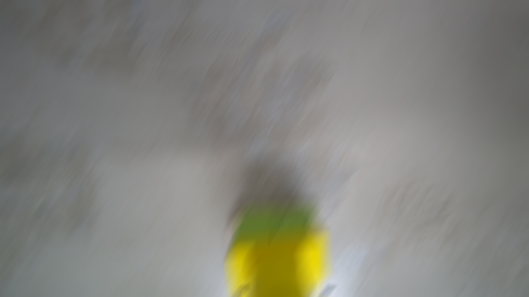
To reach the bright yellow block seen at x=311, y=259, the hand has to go right.
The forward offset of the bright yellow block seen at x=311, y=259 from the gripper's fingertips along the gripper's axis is 0.031 meters.
